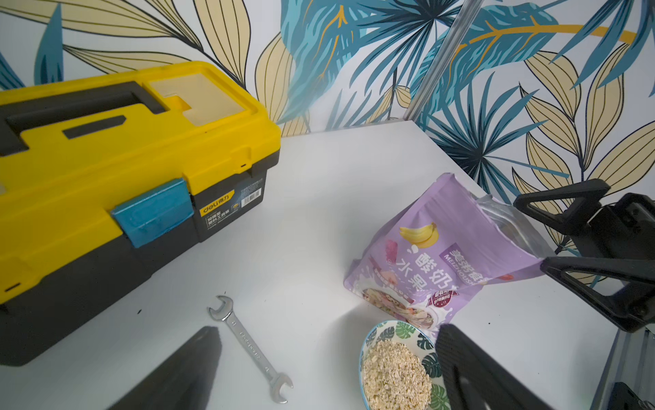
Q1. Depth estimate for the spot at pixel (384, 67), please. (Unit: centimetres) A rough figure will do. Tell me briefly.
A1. It's roughly 64 centimetres from the lens.

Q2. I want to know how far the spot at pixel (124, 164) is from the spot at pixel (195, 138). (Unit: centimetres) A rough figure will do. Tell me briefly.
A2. About 7 centimetres.

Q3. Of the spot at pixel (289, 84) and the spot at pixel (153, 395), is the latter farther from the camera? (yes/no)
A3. No

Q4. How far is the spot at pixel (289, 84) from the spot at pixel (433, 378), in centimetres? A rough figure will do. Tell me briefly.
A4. approx 55 centimetres

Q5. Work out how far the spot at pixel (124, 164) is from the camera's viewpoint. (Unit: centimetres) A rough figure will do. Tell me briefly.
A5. 20 centimetres.

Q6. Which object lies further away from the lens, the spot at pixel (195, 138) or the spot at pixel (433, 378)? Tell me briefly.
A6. The spot at pixel (433, 378) lies farther out.

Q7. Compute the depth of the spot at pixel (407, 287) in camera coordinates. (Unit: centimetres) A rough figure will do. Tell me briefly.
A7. Approximately 29 centimetres.

